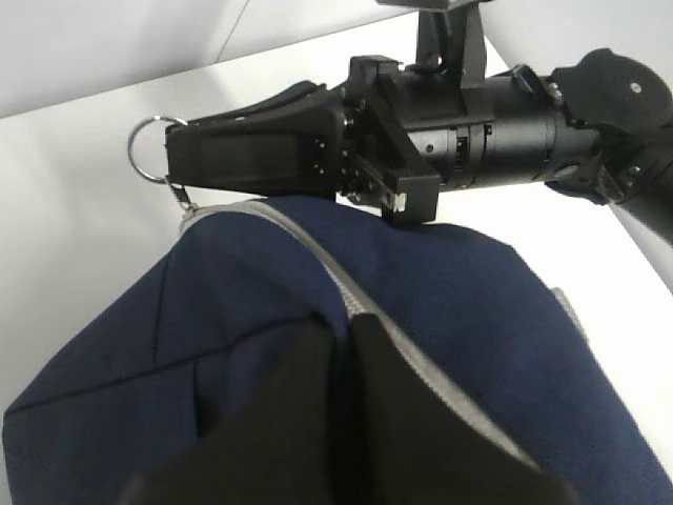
### Identify the one closer to the camera: the spot at pixel (x=616, y=302) or the spot at pixel (x=387, y=362).
The spot at pixel (x=387, y=362)

### Out of the spot at pixel (x=228, y=136) and the spot at pixel (x=425, y=192), which one is the farther away?
The spot at pixel (x=228, y=136)

### Next: depth of the spot at pixel (x=643, y=428) minus depth of the spot at pixel (x=389, y=467). No need to be exact.
18 inches

### quick q: the spot at pixel (x=5, y=355) under 5 inches from the cam? (yes/no)
No

